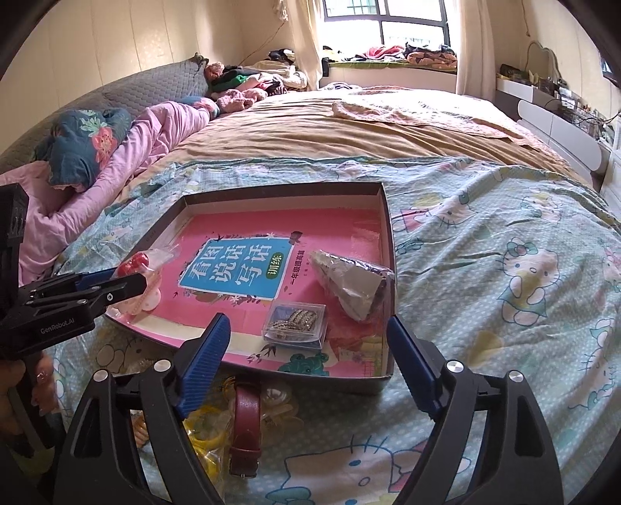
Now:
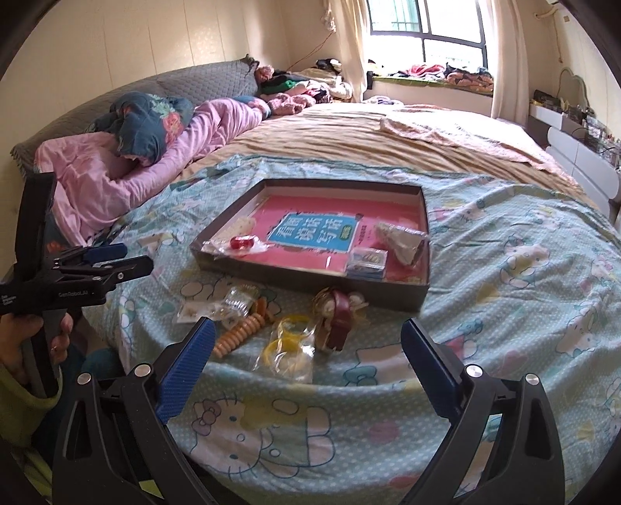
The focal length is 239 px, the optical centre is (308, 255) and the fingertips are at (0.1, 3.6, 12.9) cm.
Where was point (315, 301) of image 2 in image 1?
[224, 389]
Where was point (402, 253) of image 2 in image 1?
[350, 303]
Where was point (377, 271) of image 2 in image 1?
[310, 341]
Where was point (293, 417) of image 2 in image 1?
out of view
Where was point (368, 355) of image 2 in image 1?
[302, 466]
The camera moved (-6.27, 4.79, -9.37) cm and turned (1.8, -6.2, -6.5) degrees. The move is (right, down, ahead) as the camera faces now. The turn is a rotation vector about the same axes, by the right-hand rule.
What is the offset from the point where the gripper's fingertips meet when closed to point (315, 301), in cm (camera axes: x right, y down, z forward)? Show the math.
Match in image 1: (224, 389)
Lens distortion: too large to triangulate
Depth ~ 24.2 cm
Right of the camera = (x - centre x) * depth / focal length = (315 - 308) * 24.2 / 239 = 0.7 cm
Down from the camera = (y - centre y) * depth / focal length = (301 - 255) * 24.2 / 239 = 4.7 cm
From the fingertips = (right, down, depth) - fingertips = (0.7, 4.7, 24.2) - (0.1, 3.6, 12.9) = (0.6, 1.1, 11.3) cm
Between the fingers? no
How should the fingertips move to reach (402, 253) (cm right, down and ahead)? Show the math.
Match in image 1: (350, 303)
Lens distortion: small
Corrected for the turn = (350, 303) rotated by (-1.8, 6.2, 6.5) degrees = (371, 318)
Shift in y = 318 - 253 = 65 px
Pixels from centre = 318 - 255 = 63 px
Depth = (focal length * move down - pixels from centre * move ahead) / shift = (239 * 4.79 - 63 * (-9.37)) / 65 = (1144.81 - (-590.31)) / 65 = 1735.12 / 65 = 26.7 cm
Right of the camera ~ 11.1 cm
Down from the camera ~ -0.3 cm
From the fingertips = (right, down, depth) - fingertips = (11.1, -0.3, 26.7) - (0.1, 3.6, 12.9) = (11.0, -3.9, 13.8) cm
Between the fingers? no
